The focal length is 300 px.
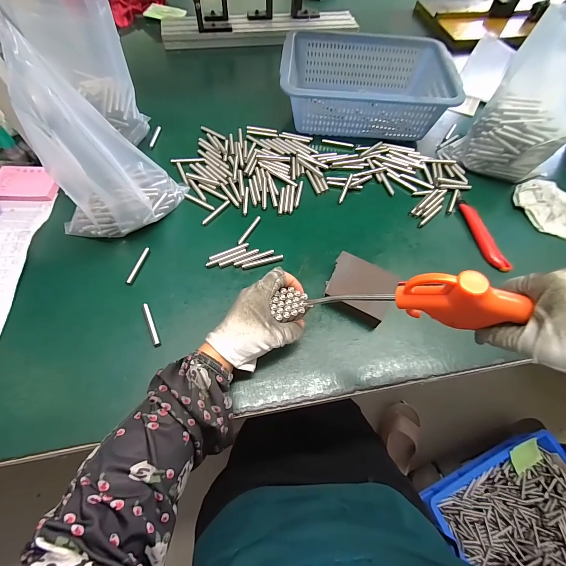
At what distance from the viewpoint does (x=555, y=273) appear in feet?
0.63

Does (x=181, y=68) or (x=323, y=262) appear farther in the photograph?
(x=181, y=68)

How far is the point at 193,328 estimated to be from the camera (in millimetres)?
364

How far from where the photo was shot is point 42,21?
2.042 ft

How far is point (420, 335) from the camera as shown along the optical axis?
1.216ft

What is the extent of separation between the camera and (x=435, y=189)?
0.49 metres

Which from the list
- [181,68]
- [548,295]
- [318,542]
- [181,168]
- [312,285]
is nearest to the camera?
[548,295]

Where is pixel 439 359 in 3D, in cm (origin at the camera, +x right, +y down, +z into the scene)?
(18.6, 9.1, 35.3)

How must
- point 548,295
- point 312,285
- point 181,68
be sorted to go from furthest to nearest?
point 181,68 → point 312,285 → point 548,295

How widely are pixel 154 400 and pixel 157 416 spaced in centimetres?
1.5

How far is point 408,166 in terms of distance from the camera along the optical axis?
527 millimetres

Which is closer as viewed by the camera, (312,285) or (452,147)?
(312,285)

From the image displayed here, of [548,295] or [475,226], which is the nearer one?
[548,295]

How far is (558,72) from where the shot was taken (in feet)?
1.38

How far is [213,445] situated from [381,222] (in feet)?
1.24

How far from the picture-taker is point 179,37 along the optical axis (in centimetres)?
73.6

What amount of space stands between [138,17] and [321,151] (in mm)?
752

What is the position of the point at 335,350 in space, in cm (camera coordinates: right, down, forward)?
(6.3, 8.2, 35.8)

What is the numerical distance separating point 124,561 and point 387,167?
23.14 inches

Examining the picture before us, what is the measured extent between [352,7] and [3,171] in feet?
7.60

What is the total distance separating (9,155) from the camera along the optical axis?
49.7cm

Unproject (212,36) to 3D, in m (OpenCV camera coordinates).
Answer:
(-0.175, -0.615, 0.742)

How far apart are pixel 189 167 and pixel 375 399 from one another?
984 millimetres
